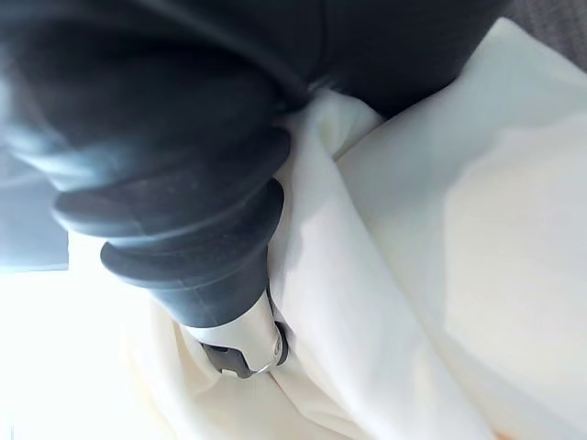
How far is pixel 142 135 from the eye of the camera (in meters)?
0.072

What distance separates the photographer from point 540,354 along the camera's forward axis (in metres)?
0.072

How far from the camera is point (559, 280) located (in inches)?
2.87

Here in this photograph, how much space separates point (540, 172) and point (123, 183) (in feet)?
0.352

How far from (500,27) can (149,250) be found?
0.118 m

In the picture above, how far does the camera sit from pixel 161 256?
0.071 metres

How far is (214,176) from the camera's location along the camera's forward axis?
0.060 meters

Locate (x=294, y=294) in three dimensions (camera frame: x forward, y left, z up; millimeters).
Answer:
(68, -2, -15)

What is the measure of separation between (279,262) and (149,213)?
32 mm

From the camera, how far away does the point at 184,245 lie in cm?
6.9

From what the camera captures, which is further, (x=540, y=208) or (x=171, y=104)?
(x=540, y=208)

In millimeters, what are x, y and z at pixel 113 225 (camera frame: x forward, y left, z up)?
(62, 39, 2)

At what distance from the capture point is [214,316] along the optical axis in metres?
0.071

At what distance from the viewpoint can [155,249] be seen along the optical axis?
70mm

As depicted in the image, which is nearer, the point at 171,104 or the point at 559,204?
the point at 171,104

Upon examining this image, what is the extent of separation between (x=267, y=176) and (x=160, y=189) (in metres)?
0.024

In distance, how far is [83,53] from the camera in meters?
0.038

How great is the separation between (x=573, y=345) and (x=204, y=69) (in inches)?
4.21

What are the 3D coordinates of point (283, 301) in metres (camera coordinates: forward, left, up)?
(0.070, 0.001, -0.018)
